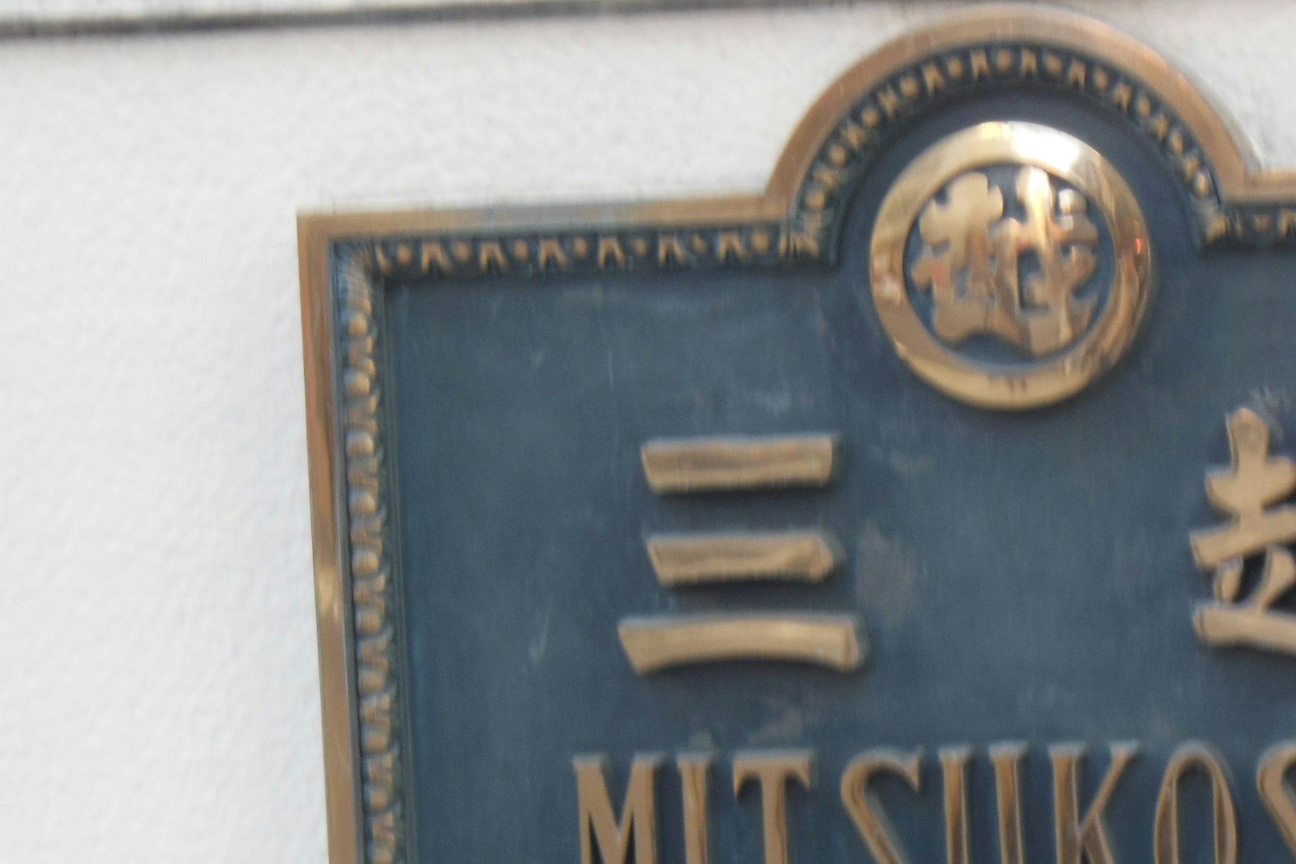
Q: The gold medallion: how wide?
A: 0.119 metres.
